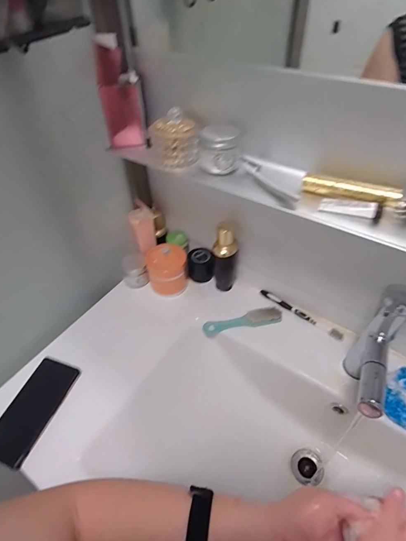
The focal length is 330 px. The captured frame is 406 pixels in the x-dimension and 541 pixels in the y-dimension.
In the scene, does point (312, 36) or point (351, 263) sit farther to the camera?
point (312, 36)

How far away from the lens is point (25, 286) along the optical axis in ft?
2.032

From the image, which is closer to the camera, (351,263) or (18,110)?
(18,110)

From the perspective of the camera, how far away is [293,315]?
0.685 meters

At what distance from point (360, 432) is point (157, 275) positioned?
18.95 inches

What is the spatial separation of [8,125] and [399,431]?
0.752 metres

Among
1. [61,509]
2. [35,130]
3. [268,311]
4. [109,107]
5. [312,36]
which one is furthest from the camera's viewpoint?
[312,36]

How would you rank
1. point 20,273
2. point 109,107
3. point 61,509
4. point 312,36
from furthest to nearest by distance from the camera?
point 312,36
point 20,273
point 109,107
point 61,509

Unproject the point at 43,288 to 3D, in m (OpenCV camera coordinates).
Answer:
(-0.311, 0.034, 0.643)

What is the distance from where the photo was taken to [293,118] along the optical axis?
1.747 feet

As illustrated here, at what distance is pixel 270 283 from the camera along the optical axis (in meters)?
0.727

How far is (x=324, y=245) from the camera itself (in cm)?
66.8

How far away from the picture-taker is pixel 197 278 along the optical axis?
0.753 meters

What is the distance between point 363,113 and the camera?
0.523m

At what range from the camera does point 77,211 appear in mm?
602

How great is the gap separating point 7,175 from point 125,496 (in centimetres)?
42.9

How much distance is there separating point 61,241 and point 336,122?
52.3 cm

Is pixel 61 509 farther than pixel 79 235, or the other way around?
pixel 79 235

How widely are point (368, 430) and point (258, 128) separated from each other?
0.564 m

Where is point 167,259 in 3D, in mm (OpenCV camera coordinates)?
(-74, -23, 691)

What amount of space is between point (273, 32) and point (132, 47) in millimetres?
590

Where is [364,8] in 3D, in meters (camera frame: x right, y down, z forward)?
(0.735, -1.195, 1.496)

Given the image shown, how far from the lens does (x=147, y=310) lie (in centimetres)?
72.2
